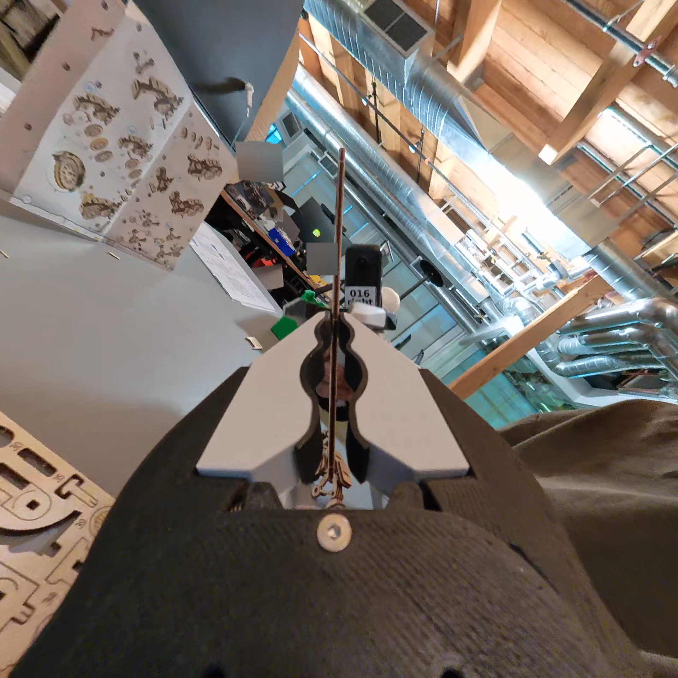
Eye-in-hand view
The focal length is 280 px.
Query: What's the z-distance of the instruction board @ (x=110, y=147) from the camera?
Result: around 0.23 metres
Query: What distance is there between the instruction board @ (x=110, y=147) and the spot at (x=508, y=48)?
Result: around 3.78 metres
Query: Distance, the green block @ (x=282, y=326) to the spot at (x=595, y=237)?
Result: around 2.78 metres
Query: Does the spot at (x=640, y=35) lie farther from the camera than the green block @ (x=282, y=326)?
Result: yes
